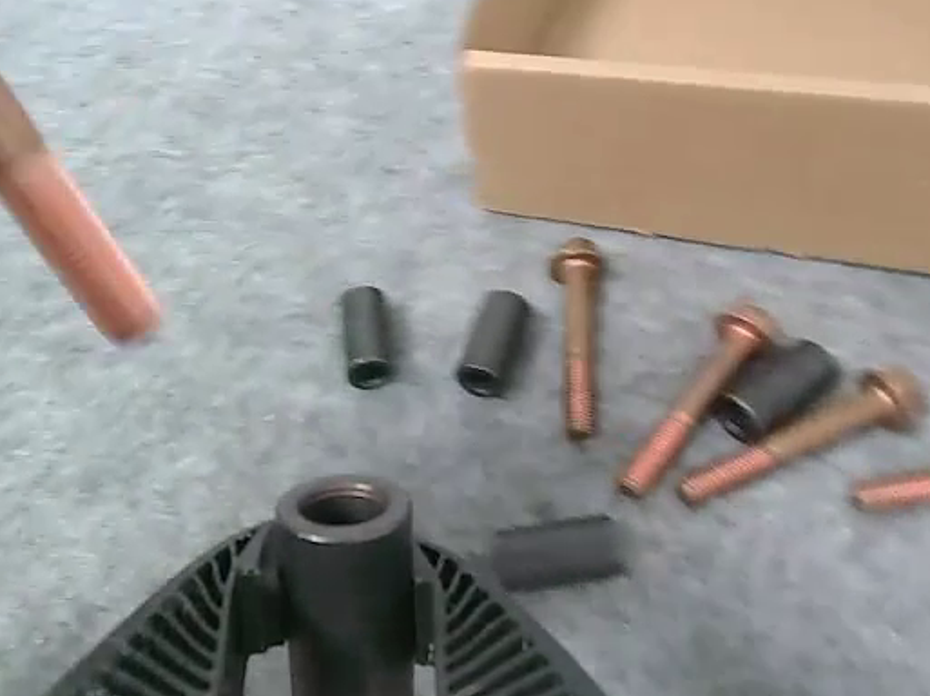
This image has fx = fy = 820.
(1) What width must the gripper clear to close on the fallen sleeve at pixel (x=559, y=551)?
Solution: Around 18 mm.
(2) Now find how far the black sleeve at pixel (x=341, y=644) is from the fallen sleeve at pixel (x=559, y=551).
Solution: Around 124 mm.
(3) What is the depth value of the black sleeve at pixel (x=341, y=644)?
Solution: Around 121 mm.
(4) Please report the distance between the lens and the fallen sleeve at pixel (x=559, y=551).
Solution: Around 233 mm.
